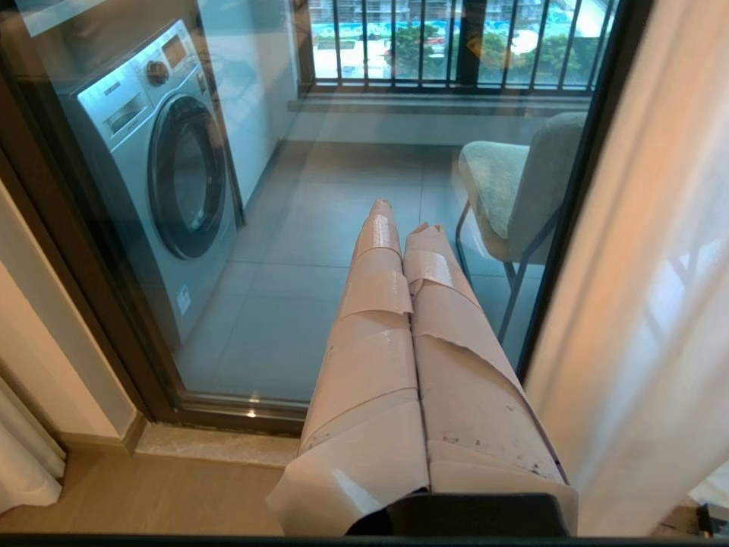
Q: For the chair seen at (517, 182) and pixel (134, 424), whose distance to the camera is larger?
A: pixel (134, 424)
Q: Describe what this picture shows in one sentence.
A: A gripper with two tape-wrapped fingers points at a glass door, beyond which are a grey-tiled balcony with a washing machine, a chair and a barred window.
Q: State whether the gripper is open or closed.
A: Closed, or nearly so
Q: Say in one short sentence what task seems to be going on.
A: The gripper is facing a glass balcony door and holds nothing, so no specific task is clear.
